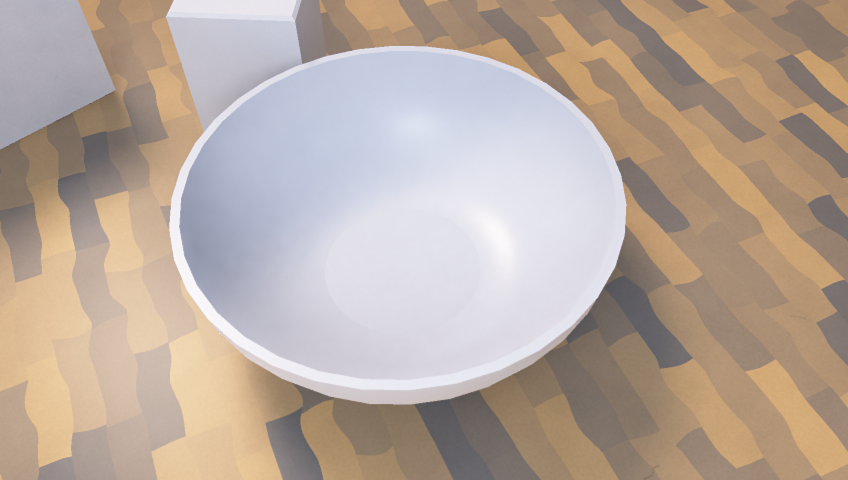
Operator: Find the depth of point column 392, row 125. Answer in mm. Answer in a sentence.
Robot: The distance between the lens and point column 392, row 125 is 303 millimetres.
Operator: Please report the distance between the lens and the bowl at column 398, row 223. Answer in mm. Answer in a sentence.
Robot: The bowl at column 398, row 223 appears at a camera distance of 292 millimetres.
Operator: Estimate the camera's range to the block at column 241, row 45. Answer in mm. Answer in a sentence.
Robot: In this image, the depth of the block at column 241, row 45 is roughly 289 millimetres.
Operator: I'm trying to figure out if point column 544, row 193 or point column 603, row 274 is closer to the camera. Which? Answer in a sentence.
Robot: Point column 544, row 193 and point column 603, row 274 differ in depth, and the closer of them is point column 603, row 274.
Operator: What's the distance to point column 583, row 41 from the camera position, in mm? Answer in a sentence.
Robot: Relative to the camera, point column 583, row 41 sits at a depth of 366 millimetres.
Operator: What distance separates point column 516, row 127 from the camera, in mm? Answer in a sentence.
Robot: The distance between the lens and point column 516, row 127 is 289 millimetres.
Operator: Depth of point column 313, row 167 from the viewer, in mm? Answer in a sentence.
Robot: The depth at point column 313, row 167 is 296 millimetres.
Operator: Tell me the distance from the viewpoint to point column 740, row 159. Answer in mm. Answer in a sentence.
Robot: The image puts point column 740, row 159 at a depth of 316 millimetres.
